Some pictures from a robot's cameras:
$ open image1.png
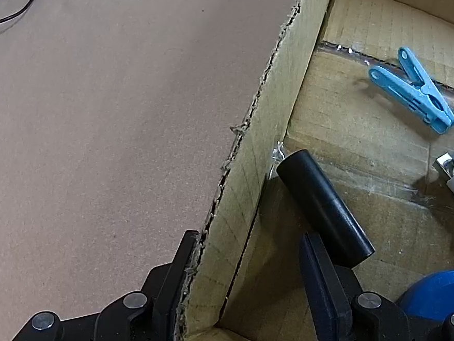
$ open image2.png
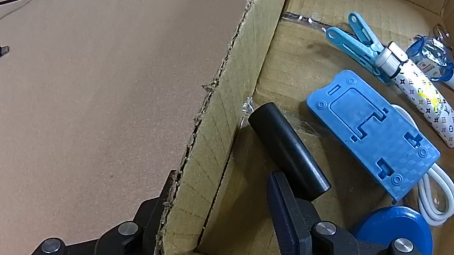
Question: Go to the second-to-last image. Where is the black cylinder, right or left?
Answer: Right.

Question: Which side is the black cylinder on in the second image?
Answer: Right.

